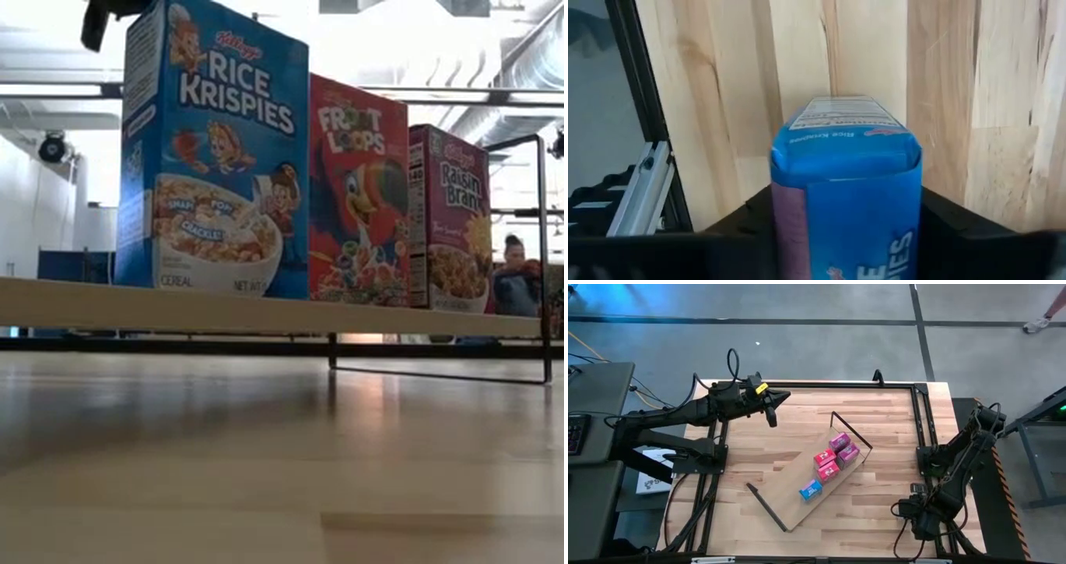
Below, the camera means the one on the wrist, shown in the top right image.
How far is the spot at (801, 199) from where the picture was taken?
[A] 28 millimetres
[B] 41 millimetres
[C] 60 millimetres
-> [C]
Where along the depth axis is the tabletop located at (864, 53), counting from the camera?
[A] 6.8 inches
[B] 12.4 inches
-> [A]
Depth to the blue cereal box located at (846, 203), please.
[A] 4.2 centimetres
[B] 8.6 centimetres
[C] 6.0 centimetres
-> [C]
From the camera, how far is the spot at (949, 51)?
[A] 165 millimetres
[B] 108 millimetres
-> [A]
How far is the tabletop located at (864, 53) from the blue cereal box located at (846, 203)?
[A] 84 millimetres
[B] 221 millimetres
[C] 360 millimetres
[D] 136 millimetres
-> [D]
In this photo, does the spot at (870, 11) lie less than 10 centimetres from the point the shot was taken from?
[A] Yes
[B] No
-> [B]
